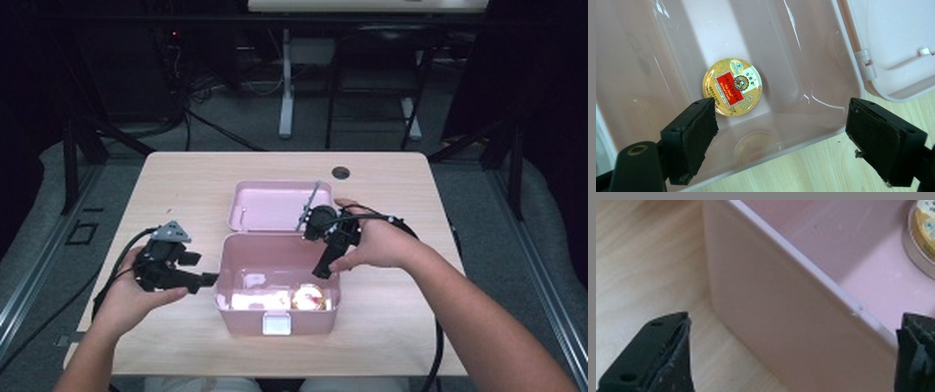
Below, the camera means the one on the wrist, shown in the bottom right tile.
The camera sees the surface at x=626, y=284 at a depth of 24.3 centimetres.
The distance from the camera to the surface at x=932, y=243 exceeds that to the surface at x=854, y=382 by 10.4 centimetres.
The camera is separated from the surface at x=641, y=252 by 25.4 centimetres.
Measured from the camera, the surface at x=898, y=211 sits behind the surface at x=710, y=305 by 4.4 centimetres.
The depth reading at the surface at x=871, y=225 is 27.9 centimetres.
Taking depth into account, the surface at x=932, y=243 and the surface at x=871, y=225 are 4.6 centimetres apart.
